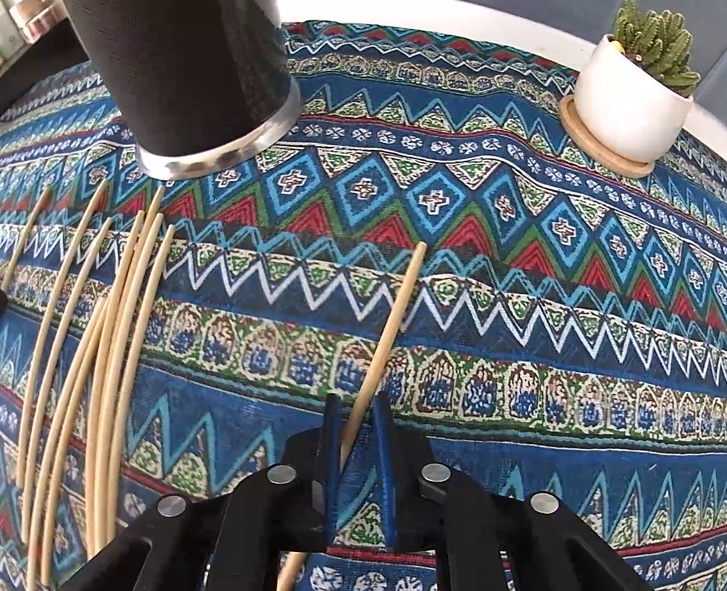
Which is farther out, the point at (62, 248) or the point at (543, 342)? the point at (62, 248)
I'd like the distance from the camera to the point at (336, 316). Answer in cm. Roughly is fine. 14 centimeters
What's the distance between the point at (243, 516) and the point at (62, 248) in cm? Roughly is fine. 21 centimeters
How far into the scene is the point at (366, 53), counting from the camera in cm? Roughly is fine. 23 centimeters
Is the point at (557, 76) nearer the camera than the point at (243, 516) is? nope
